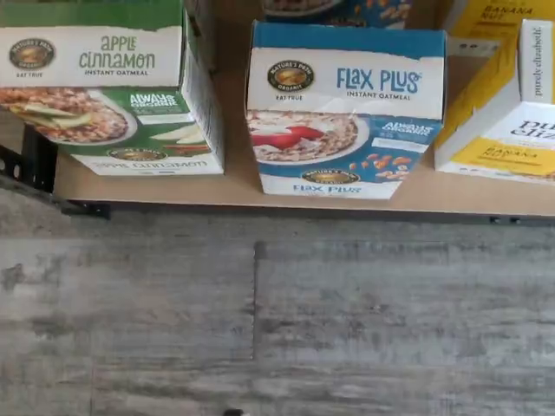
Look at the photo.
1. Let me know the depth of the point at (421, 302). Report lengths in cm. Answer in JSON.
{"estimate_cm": 58.2}
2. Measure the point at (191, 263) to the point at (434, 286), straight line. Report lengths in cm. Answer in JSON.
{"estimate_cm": 27.5}
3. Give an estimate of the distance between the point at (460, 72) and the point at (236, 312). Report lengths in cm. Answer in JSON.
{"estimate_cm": 35.0}
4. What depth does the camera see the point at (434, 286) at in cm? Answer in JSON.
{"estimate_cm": 58.4}
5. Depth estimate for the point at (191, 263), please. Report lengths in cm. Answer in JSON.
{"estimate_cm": 59.8}
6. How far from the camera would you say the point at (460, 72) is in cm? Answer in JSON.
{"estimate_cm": 54.0}
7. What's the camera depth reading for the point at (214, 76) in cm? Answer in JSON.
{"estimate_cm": 54.6}
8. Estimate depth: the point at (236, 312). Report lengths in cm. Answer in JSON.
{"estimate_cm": 58.7}
